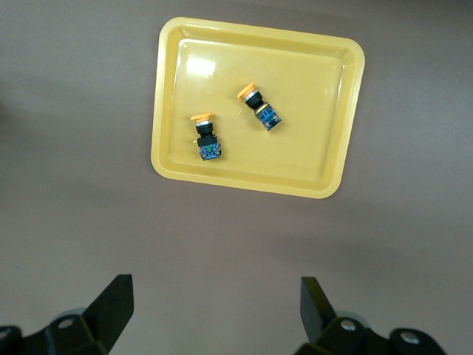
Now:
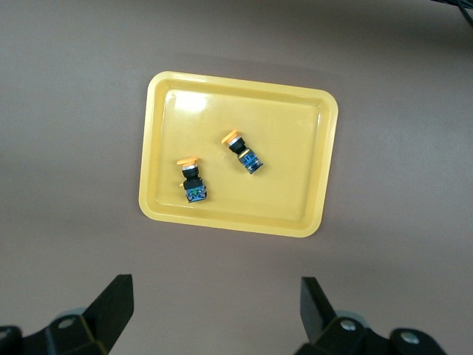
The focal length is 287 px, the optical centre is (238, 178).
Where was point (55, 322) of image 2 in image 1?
on the gripper
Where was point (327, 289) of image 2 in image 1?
[343, 252]
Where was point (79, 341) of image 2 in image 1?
on the gripper
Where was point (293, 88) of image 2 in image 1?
[316, 36]
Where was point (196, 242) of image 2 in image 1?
[209, 201]
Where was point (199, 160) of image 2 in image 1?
[214, 117]
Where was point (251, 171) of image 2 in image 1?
[269, 127]
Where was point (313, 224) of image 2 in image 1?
[332, 185]
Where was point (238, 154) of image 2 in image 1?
[255, 110]
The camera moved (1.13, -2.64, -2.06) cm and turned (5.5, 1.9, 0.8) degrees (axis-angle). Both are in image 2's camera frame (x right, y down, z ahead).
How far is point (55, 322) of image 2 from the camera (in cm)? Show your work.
In image 1: it moves with the camera, so can't triangulate
Estimated depth: about 10.5 cm
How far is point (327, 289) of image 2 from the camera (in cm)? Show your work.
In image 1: (343, 252)
Lens distortion: small
With the camera's turn undone = (343, 252) rotated by (-5.5, -1.9, -0.8) degrees = (336, 280)
Disparity in x = 336 - 327 = 9 px, too small to triangulate
Estimated depth: about 56.3 cm
